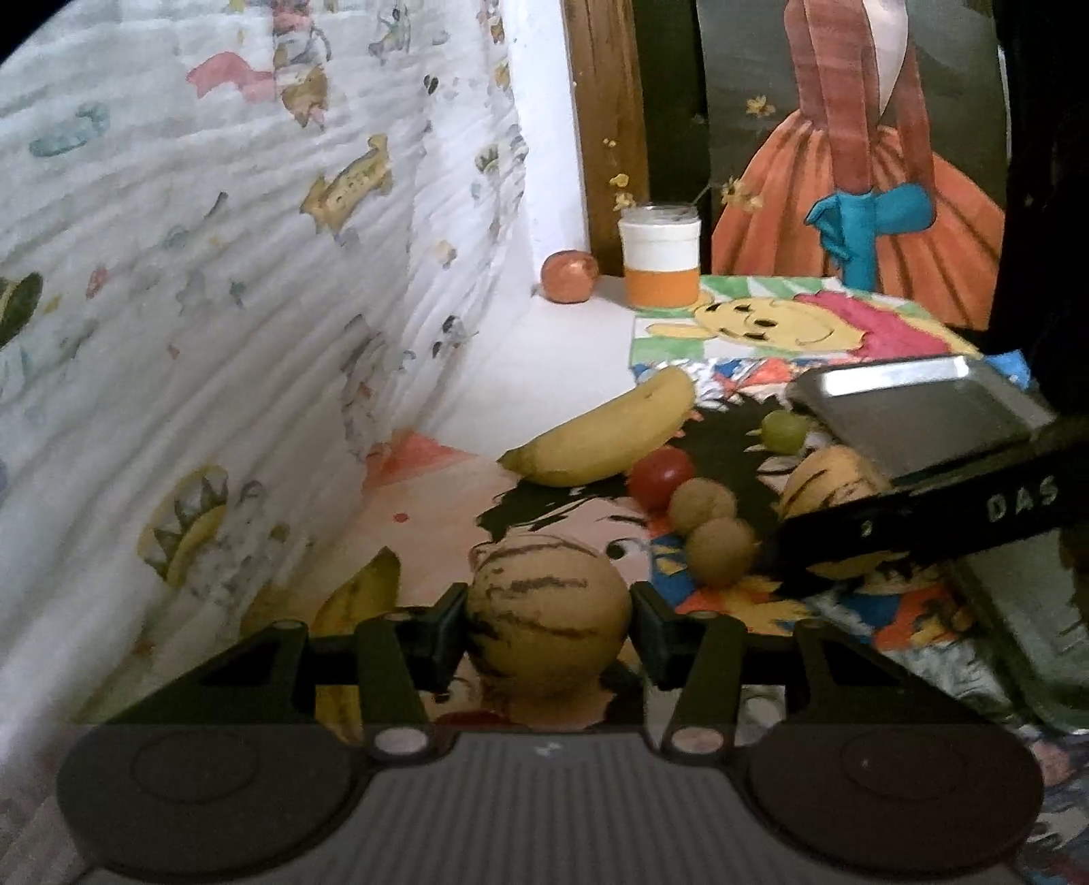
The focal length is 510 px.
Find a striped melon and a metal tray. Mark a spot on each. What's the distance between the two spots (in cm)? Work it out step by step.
Striped melon: pixel (550, 603), depth ≈ 12.5 cm
Metal tray: pixel (917, 416), depth ≈ 27.6 cm
Offset across the image ≈ 26.1 cm
Depth offset = 27.6 − 12.5 = 15.1 cm
Straight-line distance = √(offset across the image² + depth offset²) = √(26.1² + 15.1²) = 30.2 cm
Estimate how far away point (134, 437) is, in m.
0.089
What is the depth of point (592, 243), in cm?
55.7
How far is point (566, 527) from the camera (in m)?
0.232
